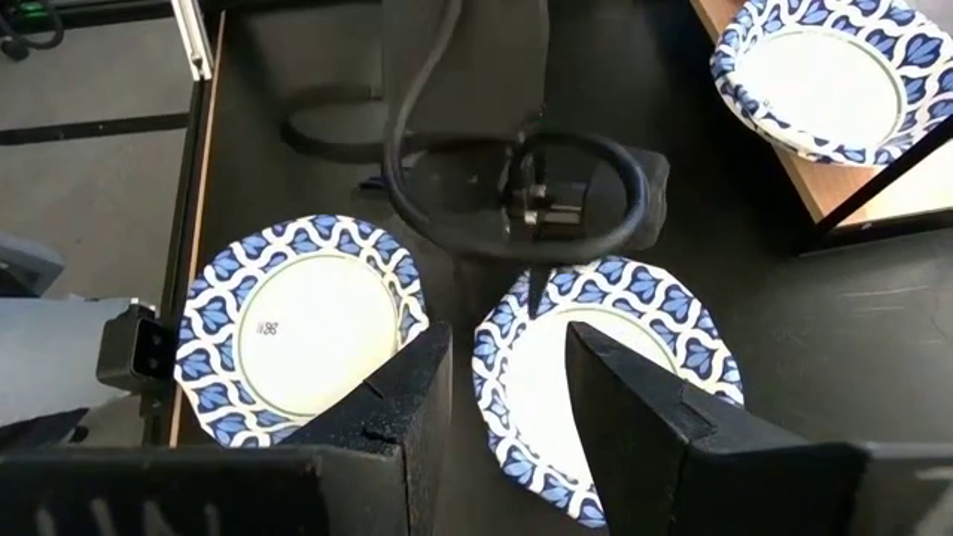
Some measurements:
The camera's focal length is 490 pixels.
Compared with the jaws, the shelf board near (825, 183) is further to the right in the image.
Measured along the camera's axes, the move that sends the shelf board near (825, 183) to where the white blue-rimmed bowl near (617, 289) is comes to 6.9 in to the left, 3.4 in down and 0.5 in back.
